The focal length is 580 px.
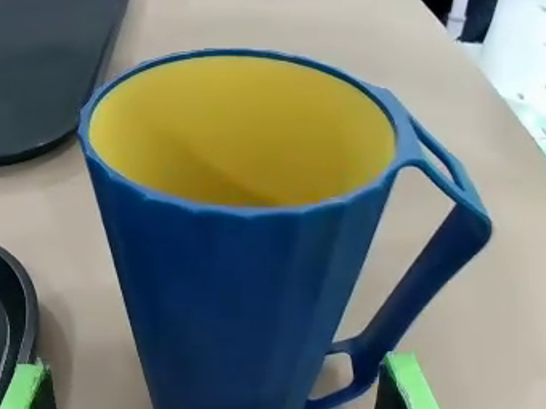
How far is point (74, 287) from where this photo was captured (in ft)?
0.804

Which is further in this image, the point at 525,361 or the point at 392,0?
the point at 392,0

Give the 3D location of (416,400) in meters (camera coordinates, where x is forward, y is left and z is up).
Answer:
(0.117, -0.031, -0.041)

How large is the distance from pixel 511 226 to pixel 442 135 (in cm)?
9.1

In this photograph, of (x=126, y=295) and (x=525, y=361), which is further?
(x=525, y=361)

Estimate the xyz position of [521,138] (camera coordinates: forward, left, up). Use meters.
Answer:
(0.379, -0.173, 0.046)

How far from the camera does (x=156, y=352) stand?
0.510 ft

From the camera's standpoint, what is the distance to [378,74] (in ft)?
1.429

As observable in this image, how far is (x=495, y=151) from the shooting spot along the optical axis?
0.363 meters

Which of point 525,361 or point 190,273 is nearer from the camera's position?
point 190,273

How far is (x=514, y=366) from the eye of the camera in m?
0.230

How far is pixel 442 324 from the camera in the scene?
247mm

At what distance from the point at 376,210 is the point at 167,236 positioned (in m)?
0.046

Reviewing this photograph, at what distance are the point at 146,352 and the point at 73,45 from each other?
1.130ft

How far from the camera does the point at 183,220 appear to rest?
11.1 centimetres

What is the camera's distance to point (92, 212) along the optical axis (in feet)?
0.935

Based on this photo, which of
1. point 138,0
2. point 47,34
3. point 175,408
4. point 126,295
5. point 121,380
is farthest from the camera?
point 138,0

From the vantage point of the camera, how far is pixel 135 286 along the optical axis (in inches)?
5.40

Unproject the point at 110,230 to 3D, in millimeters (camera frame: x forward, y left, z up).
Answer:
(130, 37, -6)

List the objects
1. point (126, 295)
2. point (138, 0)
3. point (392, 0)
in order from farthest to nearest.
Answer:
1. point (392, 0)
2. point (138, 0)
3. point (126, 295)

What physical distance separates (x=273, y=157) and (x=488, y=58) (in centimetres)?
61.8

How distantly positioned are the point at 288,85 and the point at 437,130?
0.756 ft

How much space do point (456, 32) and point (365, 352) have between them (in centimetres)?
196.3
